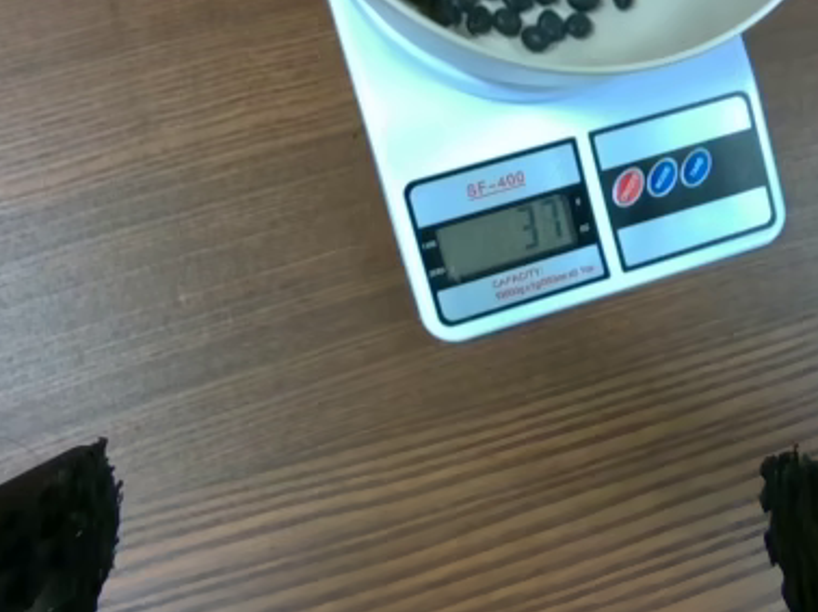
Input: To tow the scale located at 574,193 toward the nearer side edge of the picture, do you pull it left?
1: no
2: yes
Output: 1
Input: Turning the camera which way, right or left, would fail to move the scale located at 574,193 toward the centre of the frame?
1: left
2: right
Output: 1
